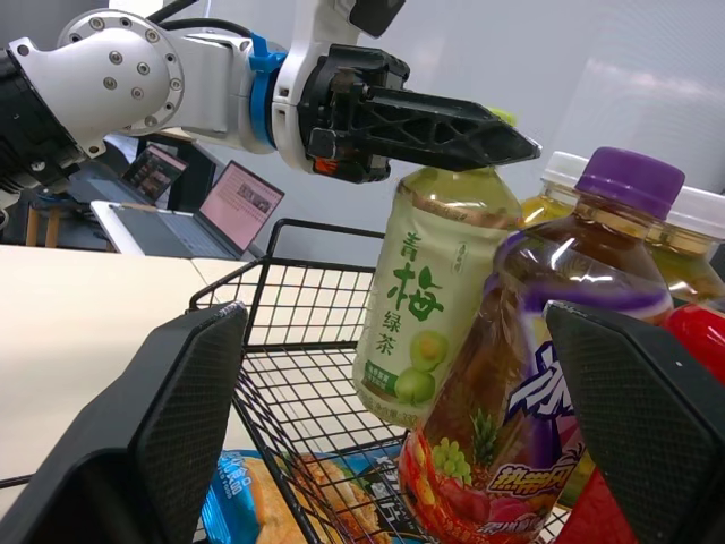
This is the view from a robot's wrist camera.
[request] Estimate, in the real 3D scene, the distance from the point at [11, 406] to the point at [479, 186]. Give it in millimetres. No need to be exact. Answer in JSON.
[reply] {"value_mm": 346}
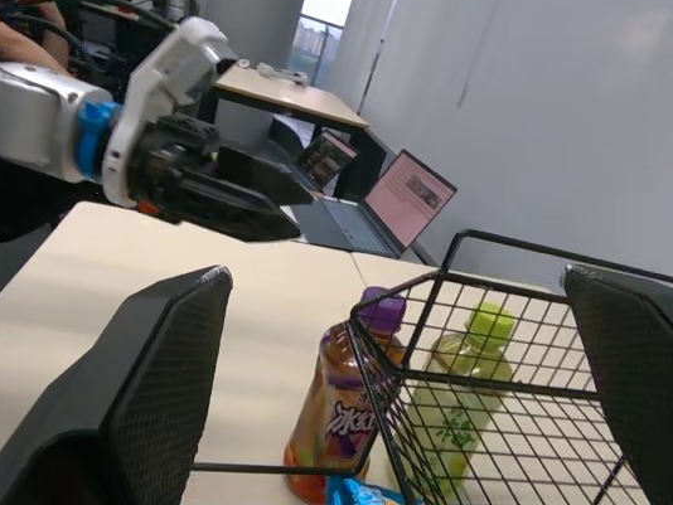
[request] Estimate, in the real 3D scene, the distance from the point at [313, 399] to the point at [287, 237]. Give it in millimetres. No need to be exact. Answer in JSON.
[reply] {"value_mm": 100}
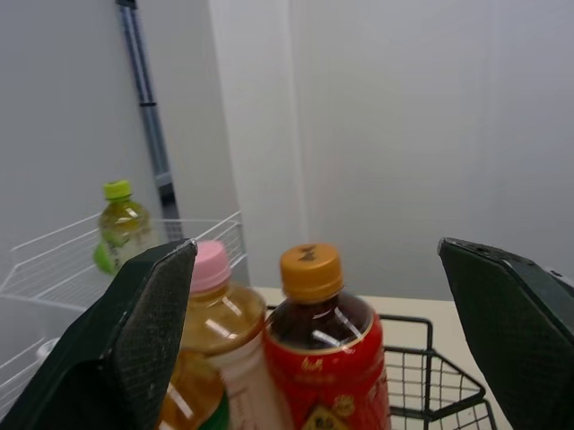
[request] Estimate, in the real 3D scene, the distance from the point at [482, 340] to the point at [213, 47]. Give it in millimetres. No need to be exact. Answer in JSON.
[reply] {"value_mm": 827}
